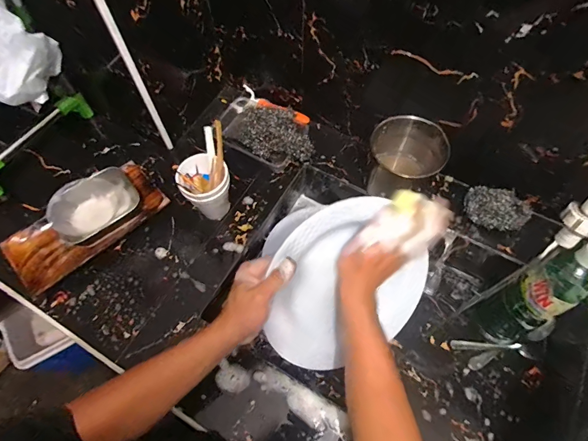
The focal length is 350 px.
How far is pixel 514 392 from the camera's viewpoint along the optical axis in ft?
1.89

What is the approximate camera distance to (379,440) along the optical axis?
0.37 m

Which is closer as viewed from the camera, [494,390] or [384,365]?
[384,365]

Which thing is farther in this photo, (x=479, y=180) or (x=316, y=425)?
(x=479, y=180)

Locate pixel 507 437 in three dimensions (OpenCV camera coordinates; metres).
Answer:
(0.324, 0.329, 0.534)

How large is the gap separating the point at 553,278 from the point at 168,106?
68.8 centimetres

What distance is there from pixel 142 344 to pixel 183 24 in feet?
1.73

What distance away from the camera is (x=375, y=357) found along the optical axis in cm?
41.7

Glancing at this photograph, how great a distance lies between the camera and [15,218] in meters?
0.64

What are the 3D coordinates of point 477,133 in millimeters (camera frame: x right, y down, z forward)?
(338, -160, 650)

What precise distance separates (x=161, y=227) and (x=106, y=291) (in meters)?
0.13

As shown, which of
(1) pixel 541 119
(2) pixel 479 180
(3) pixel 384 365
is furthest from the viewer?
(2) pixel 479 180

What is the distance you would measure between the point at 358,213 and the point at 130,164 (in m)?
0.45

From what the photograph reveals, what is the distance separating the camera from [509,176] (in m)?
0.62

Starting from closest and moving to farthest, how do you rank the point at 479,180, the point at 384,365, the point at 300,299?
1. the point at 384,365
2. the point at 300,299
3. the point at 479,180

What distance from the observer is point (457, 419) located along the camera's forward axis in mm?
554

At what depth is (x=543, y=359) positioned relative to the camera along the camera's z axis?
0.61 meters

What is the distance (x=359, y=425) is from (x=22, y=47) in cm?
59.2

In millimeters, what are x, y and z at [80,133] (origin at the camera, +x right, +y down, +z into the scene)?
(-426, -174, 704)

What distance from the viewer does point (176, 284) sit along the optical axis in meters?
0.58

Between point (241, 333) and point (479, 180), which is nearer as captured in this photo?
point (241, 333)

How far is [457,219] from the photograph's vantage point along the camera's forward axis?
2.036 ft

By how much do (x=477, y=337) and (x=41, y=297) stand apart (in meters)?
0.74
